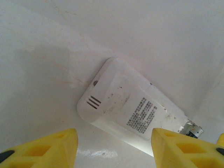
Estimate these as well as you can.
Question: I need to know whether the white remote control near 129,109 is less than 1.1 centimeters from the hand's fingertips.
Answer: Nope.

